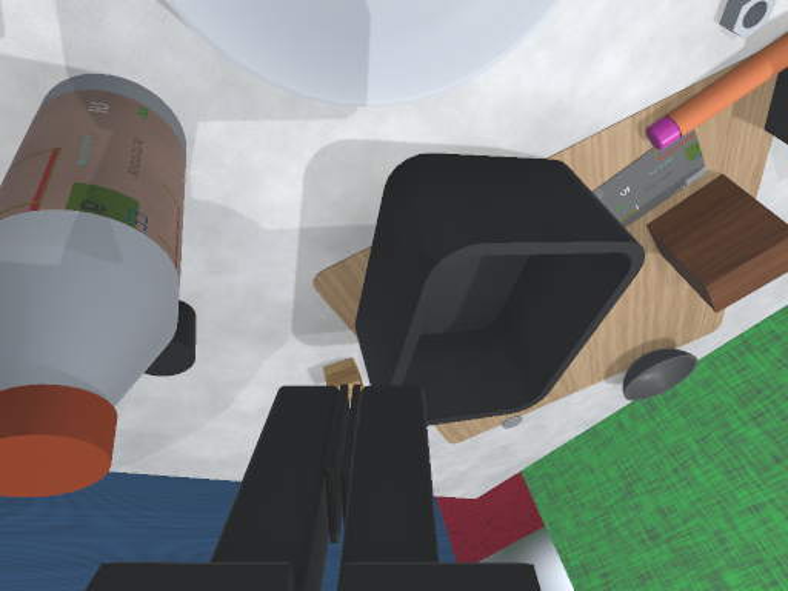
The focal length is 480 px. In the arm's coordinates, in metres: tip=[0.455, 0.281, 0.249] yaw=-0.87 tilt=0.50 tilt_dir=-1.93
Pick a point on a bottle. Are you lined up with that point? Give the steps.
Bottle: pixel (85, 276)
Spot straight below the gripper: (278, 90)
Gap right in the image ≈ -0.059 m
Gap up in the image ≈ 0.007 m (as if seen from straight overhead; perspective puts the point's pixel below the landing spot)
Image right, in the arm's axes = (cos(yaw), sin(yaw)) = (cos(-0.87), sin(-0.87)) = (0.645, -0.764)
Image up, in the arm's axes = (-sin(yaw), cos(yaw)) = (0.764, 0.645)
Move = gap right × image right + gap up × image up = -0.059 × (0.645, -0.764) + 0.007 × (0.764, 0.645) = (-0.033, 0.050) m
Goal = tip + move = (0.455, 0.281) + (-0.033, 0.050) = (0.422, 0.331) m
Length of the move = √((-0.033)² + 0.050²) = 0.060 m
Lined up (within 0.02 m)? 0.060 ≥ 0.02, so no
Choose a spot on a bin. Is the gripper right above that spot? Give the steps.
Bin: pixel (487, 302)
Spot straight below the gripper: (278, 90)
Gap right in the image ≈ 0.124 m
Gap up in the image ≈ -0.175 m
Image right, in the arm's axes = (cos(yaw), sin(yaw)) = (cos(-0.87), sin(-0.87)) = (0.645, -0.764)
Image up, in the arm's axes = (-sin(yaw), cos(yaw)) = (0.764, 0.645)
Move = gap right × image right + gap up × image up = 0.124 × (0.645, -0.764) + (-0.175) × (0.764, 0.645) = (-0.054, -0.208) m
Goal = tip + move = (0.455, 0.281) + (-0.054, -0.208) = (0.401, 0.073) m
Length of the move = √((-0.054)² + (-0.208)²) = 0.215 m
Lined up (within 0.02 m)? 0.215 ≥ 0.02, so no
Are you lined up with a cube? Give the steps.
Cube: pixel (343, 374)
Spot straight below the gripper: (278, 90)
Gap right in the image ≈ 0.009 m
Gap up in the image ≈ -0.214 m
Image right, in the arm's axes = (cos(yaw), sin(yaw)) = (cos(-0.87), sin(-0.87)) = (0.645, -0.764)
Image up, in the arm's axes = (-sin(yaw), cos(yaw)) = (0.764, 0.645)
Move = gap right × image right + gap up × image up = 0.009 × (0.645, -0.764) + (-0.214) × (0.764, 0.645) = (-0.158, -0.145) m
Goal = tip + move = (0.455, 0.281) + (-0.158, -0.145) = (0.297, 0.136) m
Length of the move = √((-0.158)² + (-0.145)²) = 0.214 m
Lined up (within 0.02 m)? 0.214 ≥ 0.02, so no
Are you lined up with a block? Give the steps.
Block: pixel (722, 242)
Spot straight below the gripper: (278, 90)
Gap right in the image ≈ 0.262 m
Gap up in the image ≈ -0.113 m
Image right, in the arm's axes = (cos(yaw), sin(yaw)) = (cos(-0.87), sin(-0.87)) = (0.645, -0.764)
Image up, in the arm's axes = (-sin(yaw), cos(yaw)) = (0.764, 0.645)
Move = gap right × image right + gap up × image up = 0.262 × (0.645, -0.764) + (-0.113) × (0.764, 0.645) = (0.083, -0.273) m
Goal = tip + move = (0.455, 0.281) + (0.083, -0.273) = (0.538, 0.008) m
Length of the move = √(0.083² + (-0.273)²) = 0.285 m
Lined up (within 0.02 m)? 0.285 ≥ 0.02, so no
